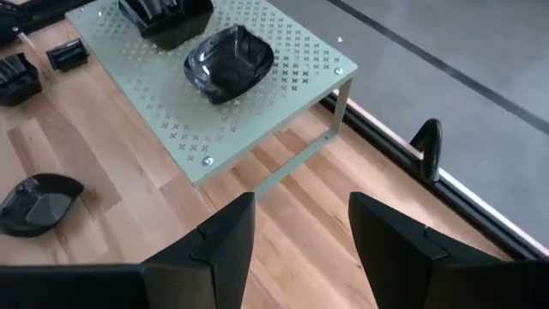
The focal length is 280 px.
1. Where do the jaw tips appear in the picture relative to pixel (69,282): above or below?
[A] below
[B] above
B
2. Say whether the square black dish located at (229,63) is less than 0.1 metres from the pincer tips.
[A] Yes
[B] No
B
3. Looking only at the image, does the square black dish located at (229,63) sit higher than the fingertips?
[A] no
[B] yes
B
